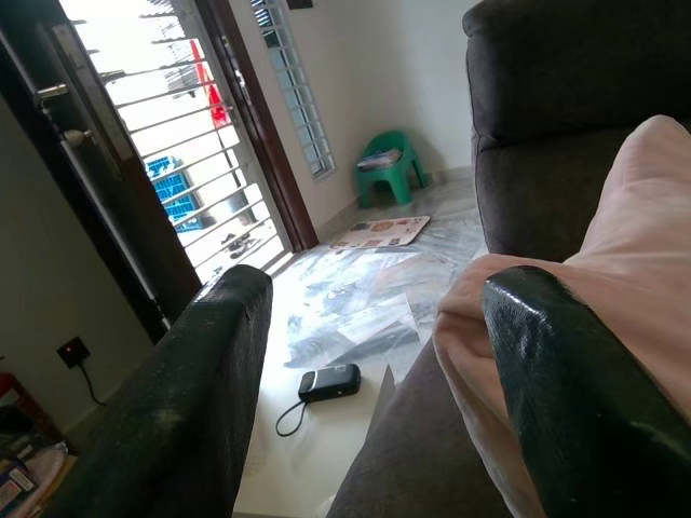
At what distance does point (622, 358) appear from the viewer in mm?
64

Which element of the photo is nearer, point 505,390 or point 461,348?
point 505,390

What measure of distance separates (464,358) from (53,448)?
3.178ft

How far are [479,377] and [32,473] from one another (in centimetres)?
93.3

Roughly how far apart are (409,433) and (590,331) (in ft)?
1.245

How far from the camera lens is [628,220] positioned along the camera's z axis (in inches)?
11.65

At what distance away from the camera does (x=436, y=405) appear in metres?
0.438

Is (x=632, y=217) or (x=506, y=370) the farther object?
(x=632, y=217)

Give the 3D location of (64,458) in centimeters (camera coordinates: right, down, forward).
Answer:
(-54.6, 38.1, 83.5)

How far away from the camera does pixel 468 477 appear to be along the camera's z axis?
0.354 metres

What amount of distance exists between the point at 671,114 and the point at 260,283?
60.9 centimetres

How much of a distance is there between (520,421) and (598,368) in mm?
26

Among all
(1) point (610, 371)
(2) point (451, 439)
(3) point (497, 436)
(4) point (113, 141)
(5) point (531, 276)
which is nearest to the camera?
(1) point (610, 371)

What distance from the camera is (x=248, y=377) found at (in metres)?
0.080

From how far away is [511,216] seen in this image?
24.79 inches

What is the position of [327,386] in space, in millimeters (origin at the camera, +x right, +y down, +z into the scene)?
(-45, 257, 881)

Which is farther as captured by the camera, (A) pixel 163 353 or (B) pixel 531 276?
(B) pixel 531 276

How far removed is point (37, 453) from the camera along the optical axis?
84.2cm

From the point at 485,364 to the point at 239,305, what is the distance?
0.453 ft

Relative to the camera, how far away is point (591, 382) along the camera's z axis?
0.063m

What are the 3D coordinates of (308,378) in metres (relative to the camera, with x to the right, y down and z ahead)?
(-0.087, 0.249, 0.916)

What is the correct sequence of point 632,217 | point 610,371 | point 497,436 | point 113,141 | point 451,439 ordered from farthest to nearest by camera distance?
point 113,141, point 451,439, point 632,217, point 497,436, point 610,371

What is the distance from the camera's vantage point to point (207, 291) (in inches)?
3.36
